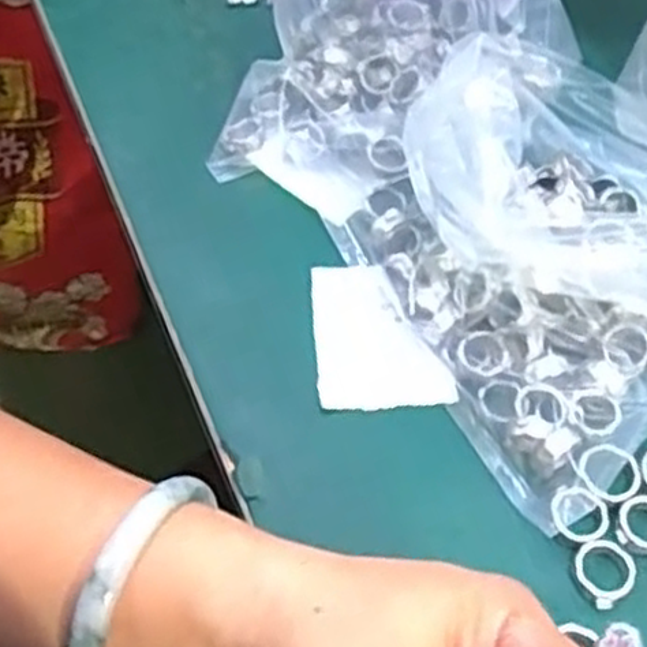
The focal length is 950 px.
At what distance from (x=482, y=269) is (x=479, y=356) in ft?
0.123

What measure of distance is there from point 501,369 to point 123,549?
0.567 ft

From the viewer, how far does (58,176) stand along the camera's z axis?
105.2 centimetres

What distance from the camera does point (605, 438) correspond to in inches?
14.39

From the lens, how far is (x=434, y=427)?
38.0 cm

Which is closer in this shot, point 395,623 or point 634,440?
point 395,623

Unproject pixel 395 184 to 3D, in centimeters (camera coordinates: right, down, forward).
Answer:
(3.3, -6.3, 43.0)

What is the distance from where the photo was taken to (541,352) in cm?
37.6

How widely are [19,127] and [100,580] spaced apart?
843 millimetres

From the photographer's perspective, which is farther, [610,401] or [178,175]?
[178,175]

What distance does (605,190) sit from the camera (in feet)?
1.329

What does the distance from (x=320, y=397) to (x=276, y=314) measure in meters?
0.047

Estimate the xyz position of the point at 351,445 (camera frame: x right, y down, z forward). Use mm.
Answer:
(11, 48, 373)

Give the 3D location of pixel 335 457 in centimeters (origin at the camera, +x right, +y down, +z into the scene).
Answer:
(0.5, 5.2, 37.0)

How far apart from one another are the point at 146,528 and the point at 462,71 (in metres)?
0.225

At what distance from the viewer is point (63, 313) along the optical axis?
1181 mm

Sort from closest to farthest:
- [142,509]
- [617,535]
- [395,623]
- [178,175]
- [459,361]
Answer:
1. [395,623]
2. [142,509]
3. [617,535]
4. [459,361]
5. [178,175]

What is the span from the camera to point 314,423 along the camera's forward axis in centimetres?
37.6

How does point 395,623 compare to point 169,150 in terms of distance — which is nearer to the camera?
point 395,623

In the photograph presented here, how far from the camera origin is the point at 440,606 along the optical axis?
254 mm

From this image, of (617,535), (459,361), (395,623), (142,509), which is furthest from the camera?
(459,361)

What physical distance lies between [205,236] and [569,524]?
0.204 metres

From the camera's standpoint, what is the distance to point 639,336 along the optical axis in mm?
385
